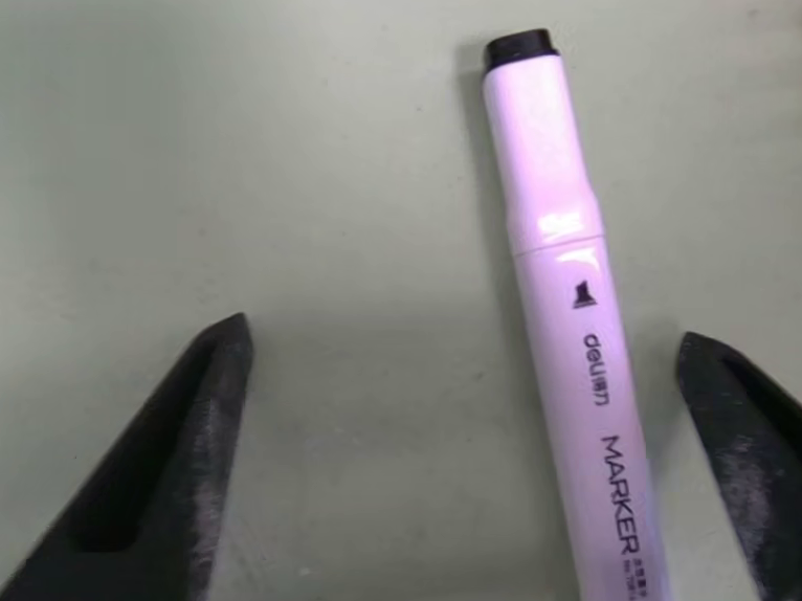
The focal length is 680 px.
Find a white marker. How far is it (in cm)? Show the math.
Position in the image: (594, 407)
Edge pixels: (539, 392), (632, 374)
Size in the image = sqrt((632 - 539)^2 + (392 - 374)^2) = 95 px
Physical size ≈ 1.6 cm
Depth = focal length * physical size / size in the image = 680 * 1.6 / 95 = 11.5 cm
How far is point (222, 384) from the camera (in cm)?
10.1
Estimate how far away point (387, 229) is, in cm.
12.6
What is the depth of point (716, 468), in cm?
10.7
